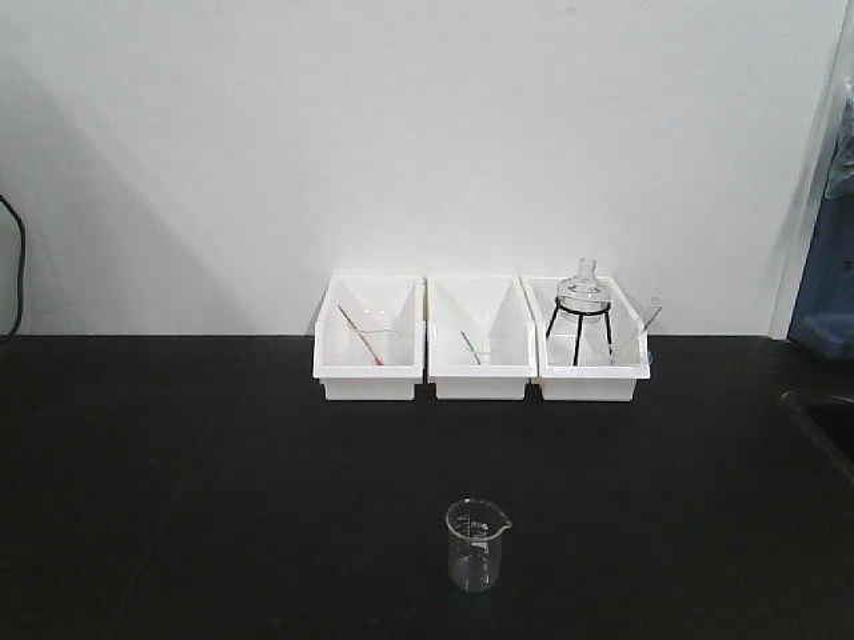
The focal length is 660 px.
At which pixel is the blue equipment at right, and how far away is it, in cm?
(822, 320), 108.8 cm
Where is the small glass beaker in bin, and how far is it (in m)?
(375, 322), 1.115 m
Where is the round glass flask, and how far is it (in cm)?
(585, 299), 96.7 cm
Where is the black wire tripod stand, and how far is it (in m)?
(606, 311), 1.050 m
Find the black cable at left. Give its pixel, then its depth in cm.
(3, 199), 103.2 cm
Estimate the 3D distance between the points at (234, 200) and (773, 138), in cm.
85.2
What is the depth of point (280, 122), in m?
1.01
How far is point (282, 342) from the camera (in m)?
1.14
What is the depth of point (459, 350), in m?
1.09
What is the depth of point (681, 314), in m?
1.15
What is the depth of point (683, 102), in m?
1.00
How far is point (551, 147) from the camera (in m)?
1.02
